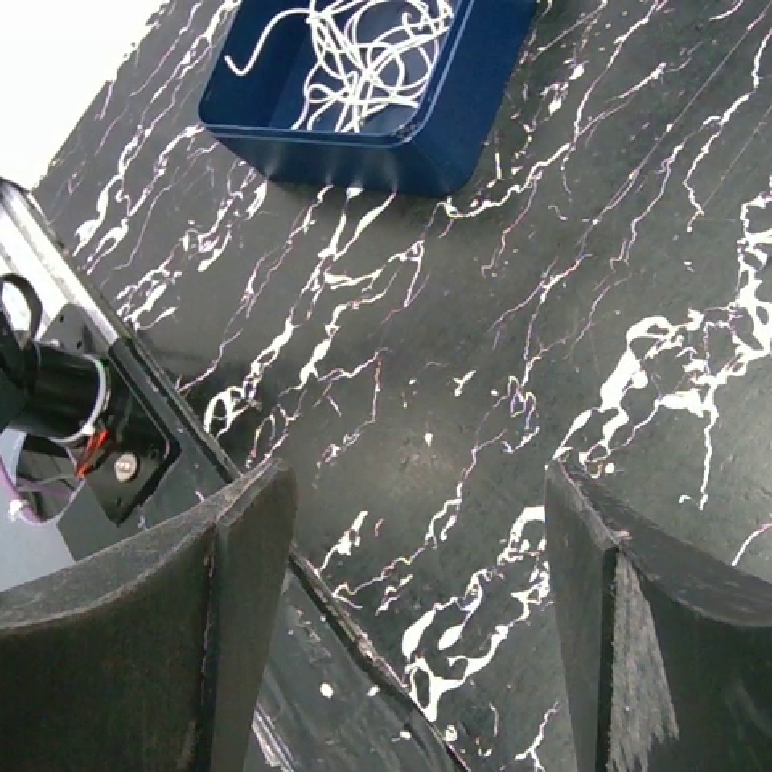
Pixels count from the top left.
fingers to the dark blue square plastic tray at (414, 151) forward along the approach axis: 25 cm
